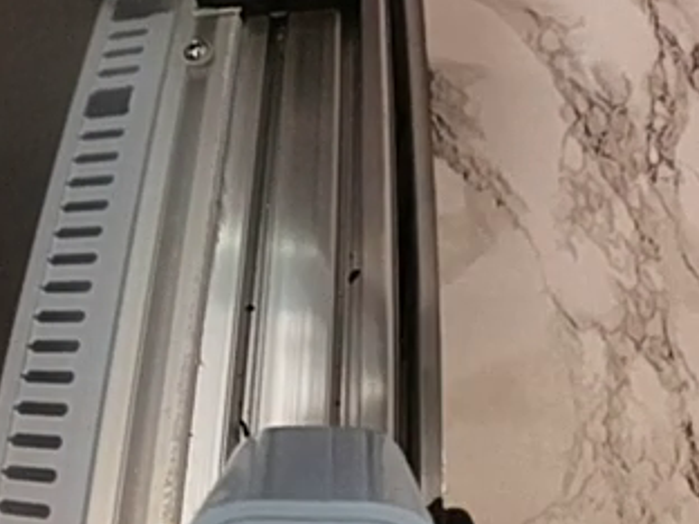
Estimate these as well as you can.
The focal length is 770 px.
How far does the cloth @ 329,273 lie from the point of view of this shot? I can't find the cloth in this picture.
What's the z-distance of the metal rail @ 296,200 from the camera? 25.9 centimetres
